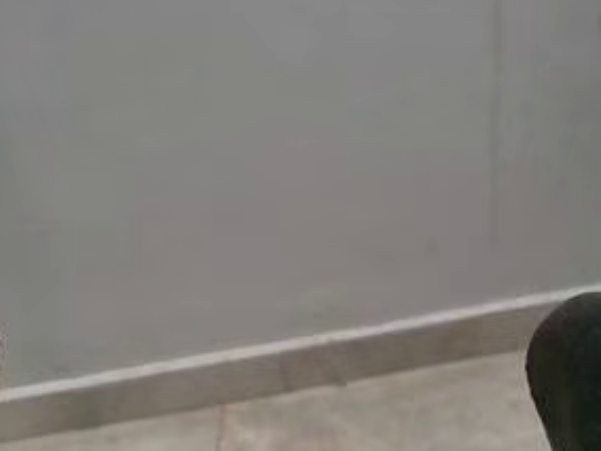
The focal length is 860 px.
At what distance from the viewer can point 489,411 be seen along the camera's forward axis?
1172 millimetres

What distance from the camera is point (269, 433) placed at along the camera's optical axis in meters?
1.169

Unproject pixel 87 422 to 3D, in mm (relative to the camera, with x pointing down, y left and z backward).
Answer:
(280, 304, -1191)

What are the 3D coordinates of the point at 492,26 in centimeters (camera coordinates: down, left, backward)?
(-22.3, -21.2, -102.0)

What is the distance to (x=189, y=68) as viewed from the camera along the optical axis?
3.201ft

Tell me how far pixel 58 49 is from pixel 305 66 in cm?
27.7

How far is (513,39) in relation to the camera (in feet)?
3.390

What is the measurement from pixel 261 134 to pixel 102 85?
0.193m

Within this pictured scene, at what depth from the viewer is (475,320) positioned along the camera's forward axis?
1.227 metres

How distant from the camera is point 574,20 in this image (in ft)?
3.400

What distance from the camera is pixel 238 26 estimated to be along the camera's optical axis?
3.166 feet

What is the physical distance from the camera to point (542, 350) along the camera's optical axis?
103 mm

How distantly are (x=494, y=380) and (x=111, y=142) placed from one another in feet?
2.036

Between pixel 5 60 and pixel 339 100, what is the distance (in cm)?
38.1

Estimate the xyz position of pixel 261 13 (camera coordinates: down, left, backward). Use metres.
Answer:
(-0.230, 0.046, -0.963)

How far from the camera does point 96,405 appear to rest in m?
1.180
